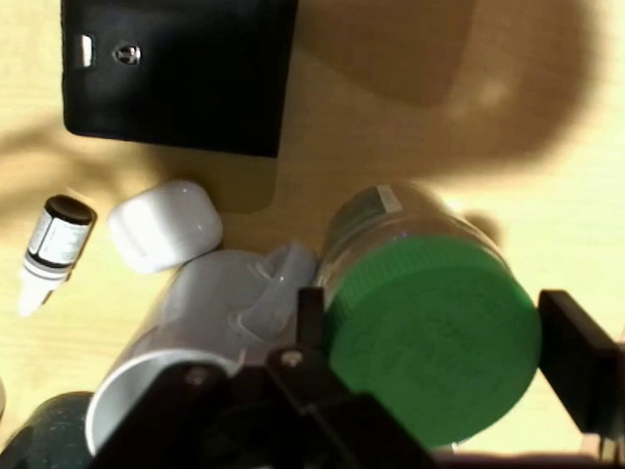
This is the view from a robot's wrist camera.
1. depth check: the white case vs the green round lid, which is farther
The white case
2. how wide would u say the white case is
Around 59 millimeters
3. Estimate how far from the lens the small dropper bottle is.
Around 318 millimeters
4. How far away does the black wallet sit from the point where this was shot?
Around 284 millimeters
